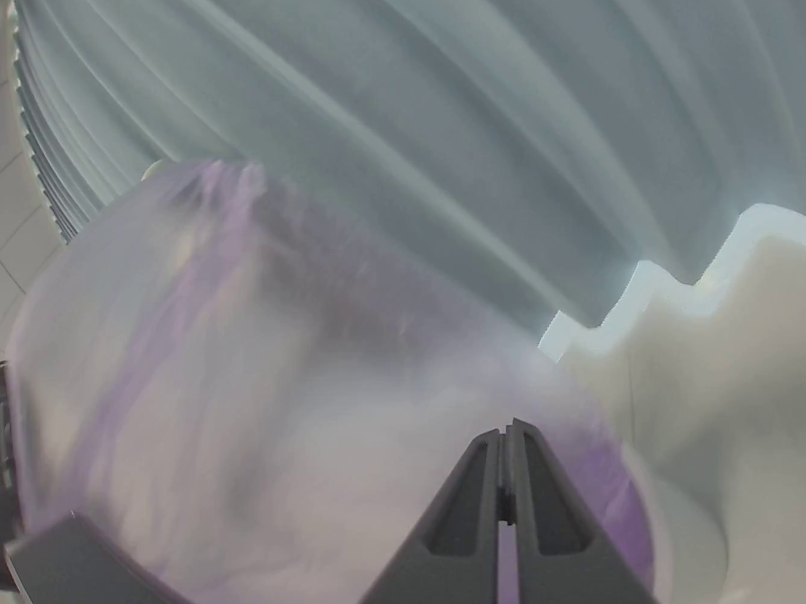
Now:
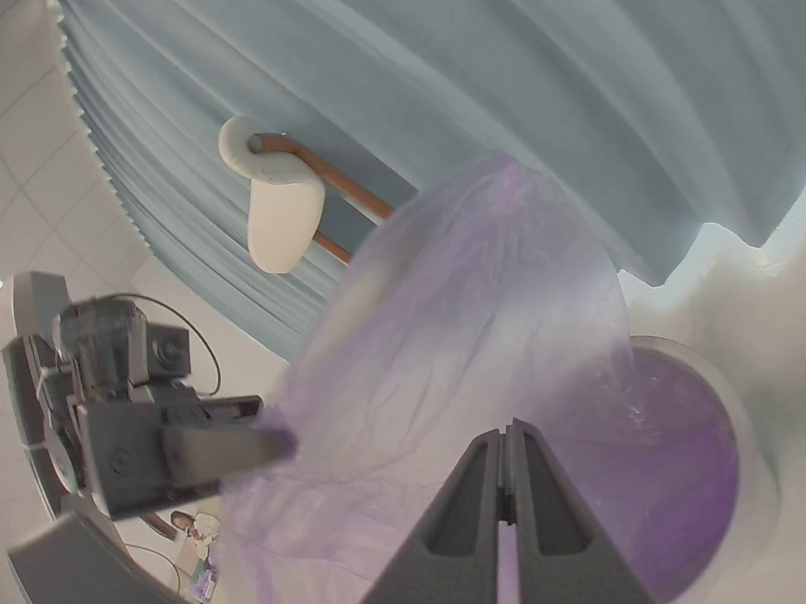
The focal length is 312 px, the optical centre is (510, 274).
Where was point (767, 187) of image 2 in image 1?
[697, 225]
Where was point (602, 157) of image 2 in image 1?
[528, 202]
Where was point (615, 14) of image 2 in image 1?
[535, 58]
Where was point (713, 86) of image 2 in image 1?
[638, 128]
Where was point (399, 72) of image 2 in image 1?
[324, 115]
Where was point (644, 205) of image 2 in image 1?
[575, 248]
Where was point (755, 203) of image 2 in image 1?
[684, 242]
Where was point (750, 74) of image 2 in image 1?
[677, 113]
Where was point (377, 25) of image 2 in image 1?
[297, 69]
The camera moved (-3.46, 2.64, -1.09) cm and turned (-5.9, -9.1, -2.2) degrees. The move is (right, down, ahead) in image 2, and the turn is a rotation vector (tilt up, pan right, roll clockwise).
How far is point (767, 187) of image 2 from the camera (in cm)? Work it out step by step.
In image 1: (697, 225)
Lens distortion: too large to triangulate
Depth by eye ≈ 35.6 cm
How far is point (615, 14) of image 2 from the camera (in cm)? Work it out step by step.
In image 1: (535, 58)
Lens distortion: too large to triangulate
Depth by eye ≈ 26.1 cm
